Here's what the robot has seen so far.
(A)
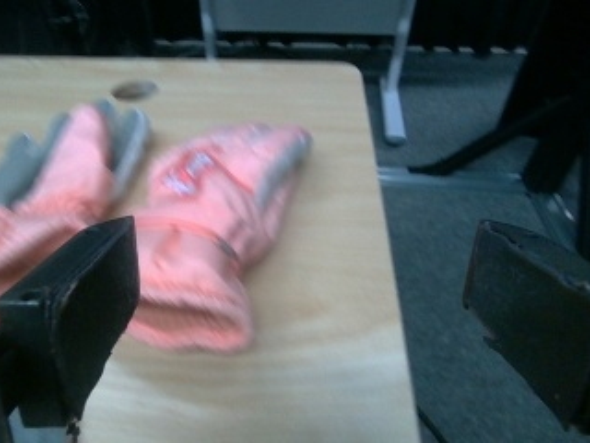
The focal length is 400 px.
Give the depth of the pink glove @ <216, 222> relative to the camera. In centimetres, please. 20.9 cm
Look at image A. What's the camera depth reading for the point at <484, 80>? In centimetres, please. 180.9 cm
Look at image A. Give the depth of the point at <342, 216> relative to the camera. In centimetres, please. 29.4 cm
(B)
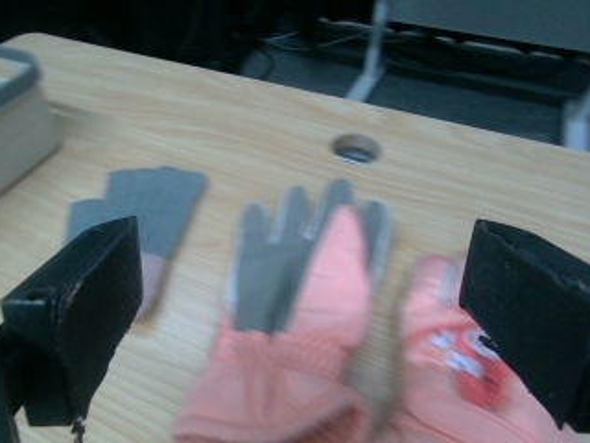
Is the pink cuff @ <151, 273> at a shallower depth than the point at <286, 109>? yes
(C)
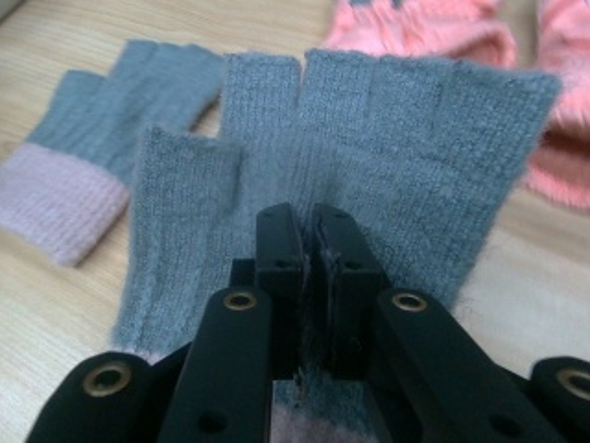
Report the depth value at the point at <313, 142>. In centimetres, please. 10.7 cm
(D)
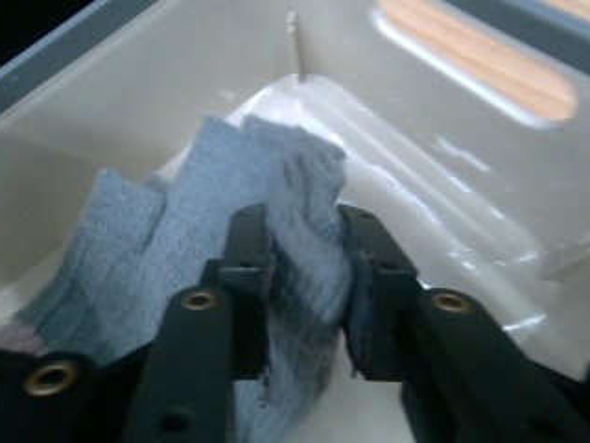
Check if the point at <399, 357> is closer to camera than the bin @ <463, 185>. yes
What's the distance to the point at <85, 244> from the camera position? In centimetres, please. 13.7 cm
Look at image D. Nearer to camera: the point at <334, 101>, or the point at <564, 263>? the point at <564, 263>
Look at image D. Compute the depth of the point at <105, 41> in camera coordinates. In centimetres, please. 14.9 cm
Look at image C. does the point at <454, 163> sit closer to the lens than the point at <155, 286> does yes
